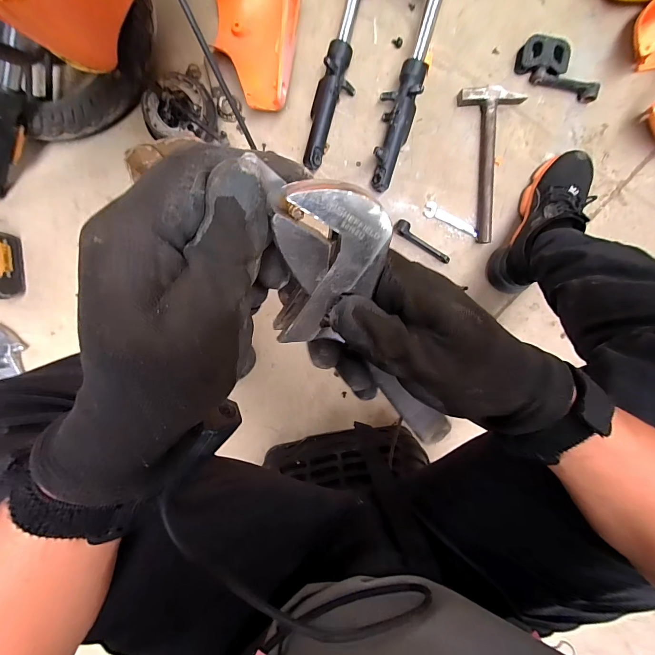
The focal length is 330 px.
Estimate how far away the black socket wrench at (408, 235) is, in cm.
64.0
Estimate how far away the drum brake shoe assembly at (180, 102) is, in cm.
58.9
